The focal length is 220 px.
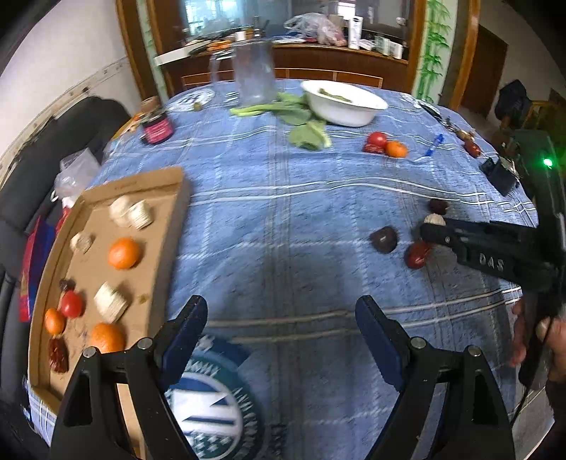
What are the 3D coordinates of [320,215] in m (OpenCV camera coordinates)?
(0.039, -0.023, 0.219)

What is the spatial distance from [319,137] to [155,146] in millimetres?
288

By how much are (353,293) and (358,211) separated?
91 mm

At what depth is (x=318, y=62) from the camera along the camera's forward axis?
0.655 metres

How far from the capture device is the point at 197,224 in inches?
8.73

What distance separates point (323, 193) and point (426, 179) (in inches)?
6.41

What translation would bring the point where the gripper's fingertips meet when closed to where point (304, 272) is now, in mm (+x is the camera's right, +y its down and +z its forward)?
(20, -5, 57)

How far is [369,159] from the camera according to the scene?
26.7 cm

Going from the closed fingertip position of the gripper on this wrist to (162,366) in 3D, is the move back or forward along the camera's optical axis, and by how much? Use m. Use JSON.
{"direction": "back", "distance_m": 0.071}

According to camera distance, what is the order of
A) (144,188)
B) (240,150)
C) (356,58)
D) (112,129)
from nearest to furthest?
(144,188) < (240,150) < (356,58) < (112,129)

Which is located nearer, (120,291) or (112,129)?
(120,291)

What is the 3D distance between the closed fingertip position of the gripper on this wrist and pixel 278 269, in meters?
0.060

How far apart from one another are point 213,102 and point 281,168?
31.2cm

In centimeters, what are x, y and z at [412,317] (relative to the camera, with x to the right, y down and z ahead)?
(11.6, 7.0, 15.8)

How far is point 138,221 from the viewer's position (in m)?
0.202

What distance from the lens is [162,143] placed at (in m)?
0.331

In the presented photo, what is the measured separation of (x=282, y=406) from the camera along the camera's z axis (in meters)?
0.126

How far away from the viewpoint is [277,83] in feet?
1.511

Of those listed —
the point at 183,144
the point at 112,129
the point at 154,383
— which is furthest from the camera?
the point at 112,129

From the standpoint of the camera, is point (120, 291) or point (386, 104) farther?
point (386, 104)

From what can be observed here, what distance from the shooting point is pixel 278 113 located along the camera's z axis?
34.4 centimetres

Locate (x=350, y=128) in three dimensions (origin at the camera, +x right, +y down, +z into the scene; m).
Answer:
(0.115, -0.185, 0.321)

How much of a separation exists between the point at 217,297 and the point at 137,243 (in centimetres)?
12.2

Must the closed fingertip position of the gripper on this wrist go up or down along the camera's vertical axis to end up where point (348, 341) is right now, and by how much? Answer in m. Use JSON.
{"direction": "down", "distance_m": 0.047}

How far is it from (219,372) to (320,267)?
0.405 ft

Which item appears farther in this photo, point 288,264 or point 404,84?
point 404,84

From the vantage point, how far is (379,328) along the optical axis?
0.078 m
